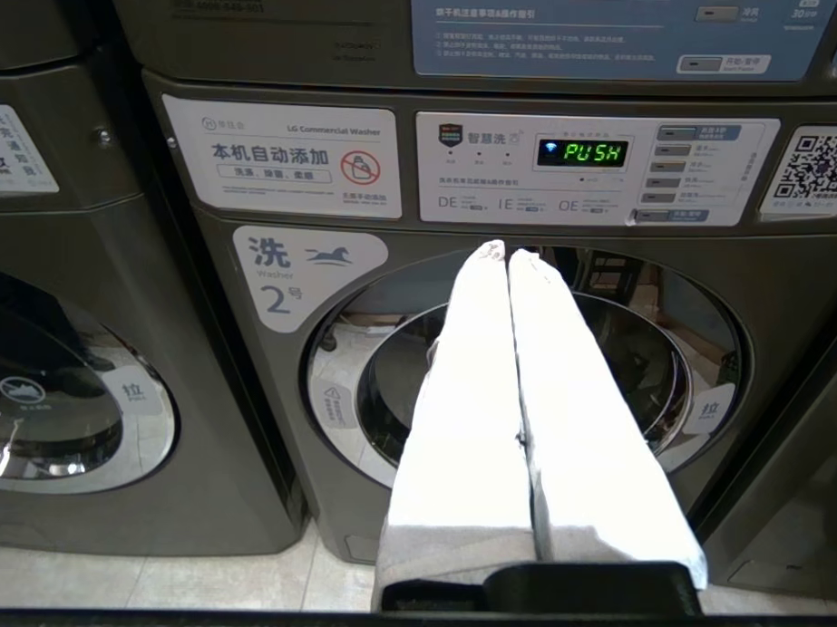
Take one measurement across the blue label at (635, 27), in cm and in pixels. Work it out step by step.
Physical size ~ 27.7 cm
Edges: (413, 27), (825, 27)
Size in pixels = 825 - 413 = 412 px
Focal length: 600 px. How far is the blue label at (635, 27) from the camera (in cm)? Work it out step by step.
Distance from the camera = focal length * physical size / size in pixels = 600 * 27.7 / 412 = 40.3 cm
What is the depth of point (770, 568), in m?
1.041
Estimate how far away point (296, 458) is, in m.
0.903
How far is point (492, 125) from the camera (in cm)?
45.5
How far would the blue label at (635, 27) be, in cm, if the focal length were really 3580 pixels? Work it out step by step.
Distance from the camera = focal length * physical size / size in pixels = 3580 * 27.7 / 412 = 240.7 cm
